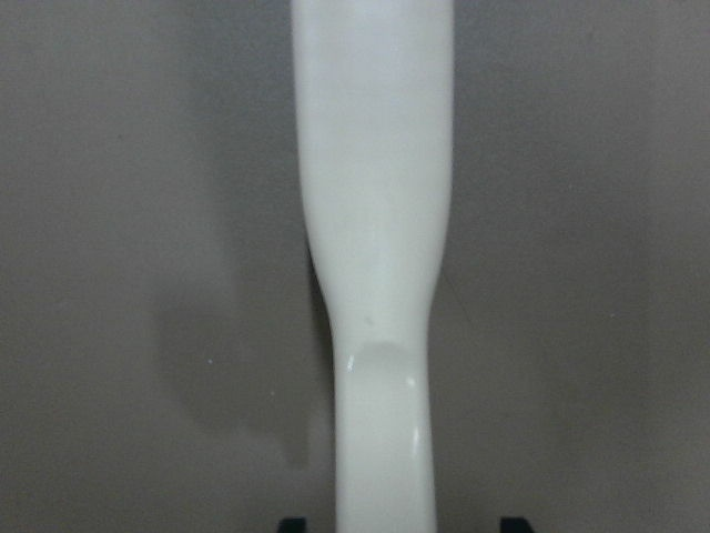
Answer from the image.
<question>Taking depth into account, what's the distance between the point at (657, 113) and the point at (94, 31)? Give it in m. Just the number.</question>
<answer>0.201</answer>
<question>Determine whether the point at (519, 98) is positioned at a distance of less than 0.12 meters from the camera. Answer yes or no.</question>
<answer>No</answer>
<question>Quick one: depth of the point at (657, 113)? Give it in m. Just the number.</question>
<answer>0.182</answer>
